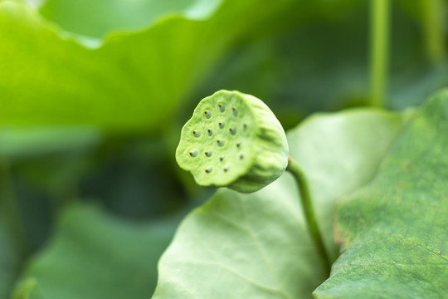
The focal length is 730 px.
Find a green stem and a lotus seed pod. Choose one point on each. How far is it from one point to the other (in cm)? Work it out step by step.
Green stem: at (309, 213), depth ≈ 68.0 cm
Lotus seed pod: at (233, 143), depth ≈ 56.6 cm
Offset in the image plane ≈ 9.6 cm
Depth offset = 68.0 - 56.6 = 11.4 cm
Total distance = √(offset in the image plane² + depth offset²) = √(9.6² + 11.4²) = 14.9 cm
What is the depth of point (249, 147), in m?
0.552
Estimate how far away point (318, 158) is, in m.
0.768
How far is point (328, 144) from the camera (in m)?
0.777
